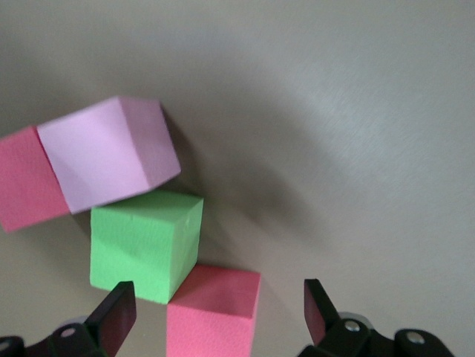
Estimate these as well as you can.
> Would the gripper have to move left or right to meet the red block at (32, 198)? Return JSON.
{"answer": "left"}
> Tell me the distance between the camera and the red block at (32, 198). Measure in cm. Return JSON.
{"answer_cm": 19.7}
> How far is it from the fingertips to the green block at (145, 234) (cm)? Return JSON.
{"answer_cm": 6.0}
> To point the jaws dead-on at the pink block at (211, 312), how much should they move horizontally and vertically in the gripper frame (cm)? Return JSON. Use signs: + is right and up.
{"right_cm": -0.7, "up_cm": -3.2}
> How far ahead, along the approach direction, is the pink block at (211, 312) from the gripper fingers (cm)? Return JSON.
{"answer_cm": 2.5}
